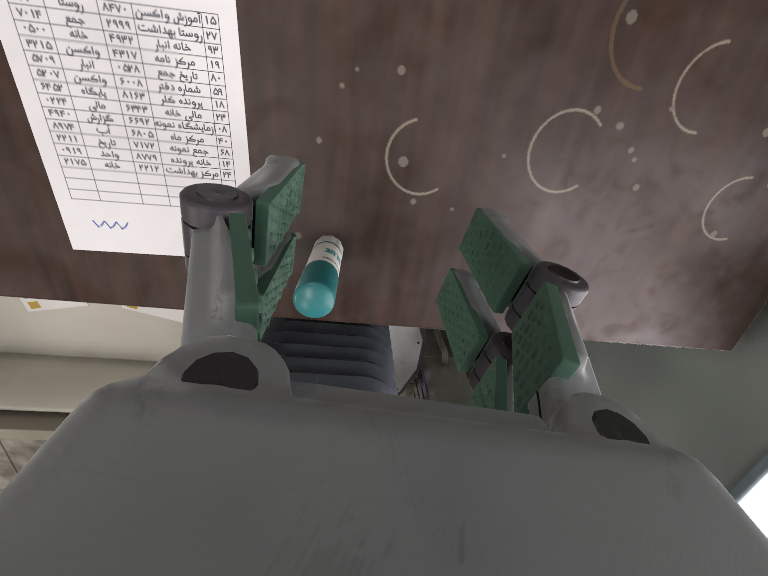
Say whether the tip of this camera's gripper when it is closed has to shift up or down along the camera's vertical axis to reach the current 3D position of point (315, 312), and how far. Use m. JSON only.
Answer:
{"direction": "down", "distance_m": 0.027}

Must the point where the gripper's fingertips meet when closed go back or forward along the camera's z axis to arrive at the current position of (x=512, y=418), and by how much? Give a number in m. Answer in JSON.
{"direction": "back", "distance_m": 0.080}

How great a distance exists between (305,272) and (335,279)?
2.0 centimetres

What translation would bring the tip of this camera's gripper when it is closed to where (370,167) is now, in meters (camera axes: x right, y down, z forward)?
(-0.009, -0.082, 0.122)

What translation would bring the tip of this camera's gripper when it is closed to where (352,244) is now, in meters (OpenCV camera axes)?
(-0.026, -0.025, 0.149)

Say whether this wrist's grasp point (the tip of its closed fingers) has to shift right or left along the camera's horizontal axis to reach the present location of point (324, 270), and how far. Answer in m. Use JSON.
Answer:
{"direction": "left", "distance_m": 0.037}

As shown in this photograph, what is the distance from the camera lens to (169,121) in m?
0.229

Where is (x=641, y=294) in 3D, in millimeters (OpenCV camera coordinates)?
(255, 6, 318)

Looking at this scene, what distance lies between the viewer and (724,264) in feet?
1.011

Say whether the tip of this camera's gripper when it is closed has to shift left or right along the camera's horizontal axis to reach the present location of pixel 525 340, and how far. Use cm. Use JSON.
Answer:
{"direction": "right", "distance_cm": 3.8}

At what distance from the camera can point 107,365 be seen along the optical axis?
19.40 inches

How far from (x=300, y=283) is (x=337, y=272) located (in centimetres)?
4.0

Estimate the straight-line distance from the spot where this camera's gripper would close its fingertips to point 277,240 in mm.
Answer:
43

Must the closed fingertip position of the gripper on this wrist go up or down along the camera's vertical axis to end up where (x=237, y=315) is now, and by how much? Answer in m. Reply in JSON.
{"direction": "down", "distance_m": 0.017}

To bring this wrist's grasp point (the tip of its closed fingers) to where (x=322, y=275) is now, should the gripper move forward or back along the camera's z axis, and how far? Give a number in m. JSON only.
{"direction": "forward", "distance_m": 0.069}

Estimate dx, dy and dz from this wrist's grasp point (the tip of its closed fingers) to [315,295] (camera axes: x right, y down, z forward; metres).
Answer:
(-0.039, 0.017, 0.060)

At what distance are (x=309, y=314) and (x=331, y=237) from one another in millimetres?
93

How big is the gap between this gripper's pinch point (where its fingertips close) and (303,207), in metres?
0.157

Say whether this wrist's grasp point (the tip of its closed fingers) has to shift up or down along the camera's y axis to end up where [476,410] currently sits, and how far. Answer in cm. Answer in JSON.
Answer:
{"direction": "down", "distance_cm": 3.1}

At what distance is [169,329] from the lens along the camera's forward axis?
19.28 inches
